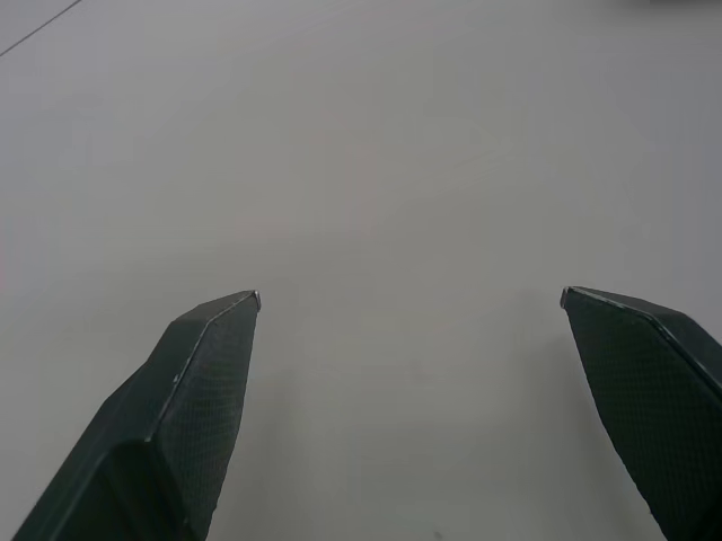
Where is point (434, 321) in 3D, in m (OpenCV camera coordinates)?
(0.018, 0.012, 0.111)

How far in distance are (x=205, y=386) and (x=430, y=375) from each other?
0.054 m

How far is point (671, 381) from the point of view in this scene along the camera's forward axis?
0.066 meters

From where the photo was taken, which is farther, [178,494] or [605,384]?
[605,384]

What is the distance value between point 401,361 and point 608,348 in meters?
0.045

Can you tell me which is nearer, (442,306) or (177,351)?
(177,351)

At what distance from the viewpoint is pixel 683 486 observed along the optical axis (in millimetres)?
64

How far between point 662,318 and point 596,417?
29mm

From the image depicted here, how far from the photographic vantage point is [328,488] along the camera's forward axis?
0.094 metres

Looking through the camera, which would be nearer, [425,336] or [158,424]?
[158,424]

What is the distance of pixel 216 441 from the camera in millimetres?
72

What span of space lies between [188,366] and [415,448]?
0.054 m

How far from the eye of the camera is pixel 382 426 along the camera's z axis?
10.0 centimetres

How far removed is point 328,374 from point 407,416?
0.021 metres

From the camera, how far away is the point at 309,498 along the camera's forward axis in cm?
9.3

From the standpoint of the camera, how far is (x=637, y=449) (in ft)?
0.245

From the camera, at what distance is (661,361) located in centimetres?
6.8

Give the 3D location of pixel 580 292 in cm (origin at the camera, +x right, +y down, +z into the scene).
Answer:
(4.6, 0.4, 9.2)

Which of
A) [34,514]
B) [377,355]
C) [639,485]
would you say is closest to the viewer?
[34,514]

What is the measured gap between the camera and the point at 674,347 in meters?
0.066

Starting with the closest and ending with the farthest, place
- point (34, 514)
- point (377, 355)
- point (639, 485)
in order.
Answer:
point (34, 514) → point (639, 485) → point (377, 355)

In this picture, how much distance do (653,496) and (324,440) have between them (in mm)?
63

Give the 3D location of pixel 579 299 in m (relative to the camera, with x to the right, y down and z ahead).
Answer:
(0.046, 0.006, 0.092)
